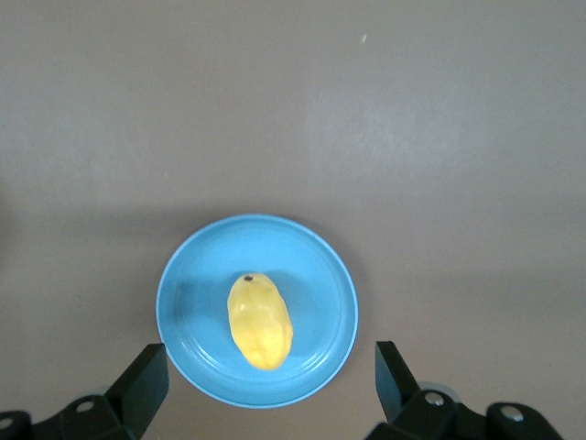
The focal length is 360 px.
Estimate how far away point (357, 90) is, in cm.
33.0
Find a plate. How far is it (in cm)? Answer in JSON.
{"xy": [263, 243], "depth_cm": 34.3}
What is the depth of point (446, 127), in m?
0.331
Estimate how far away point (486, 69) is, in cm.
32.3
